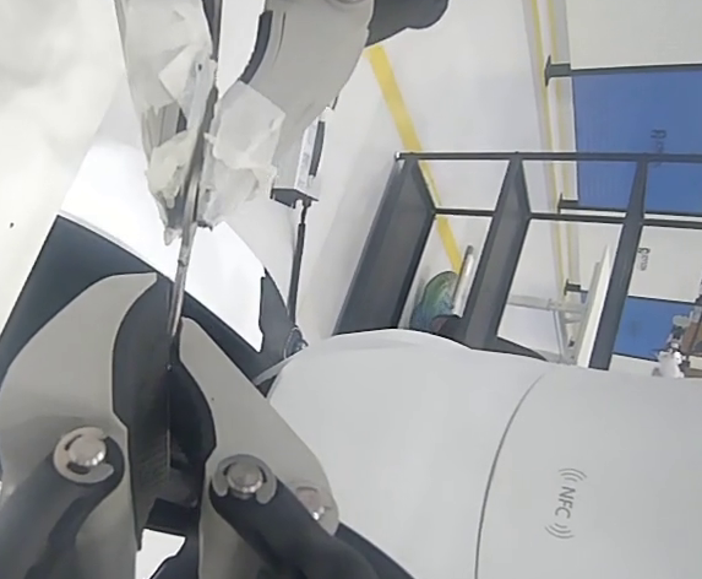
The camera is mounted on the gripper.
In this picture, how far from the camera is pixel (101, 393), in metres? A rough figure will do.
0.09 m, roughly.
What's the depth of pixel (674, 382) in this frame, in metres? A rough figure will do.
0.40 m, roughly.
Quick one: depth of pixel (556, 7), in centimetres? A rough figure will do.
It's 414 cm away.
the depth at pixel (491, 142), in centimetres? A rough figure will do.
Roughly 372 cm from the viewpoint.
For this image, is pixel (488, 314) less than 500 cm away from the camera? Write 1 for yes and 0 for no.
1
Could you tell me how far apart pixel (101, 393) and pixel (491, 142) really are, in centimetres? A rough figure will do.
Approximately 381 cm.
